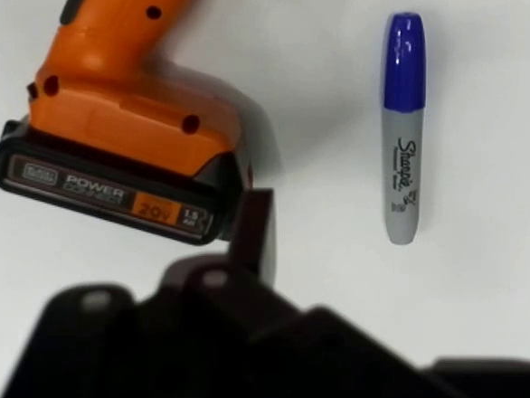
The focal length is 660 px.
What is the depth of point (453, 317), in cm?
42.0
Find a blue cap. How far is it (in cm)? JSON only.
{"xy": [404, 85], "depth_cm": 33.8}
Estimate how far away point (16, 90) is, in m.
0.351
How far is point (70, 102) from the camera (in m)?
0.288
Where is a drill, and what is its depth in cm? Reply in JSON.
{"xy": [123, 151], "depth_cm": 29.7}
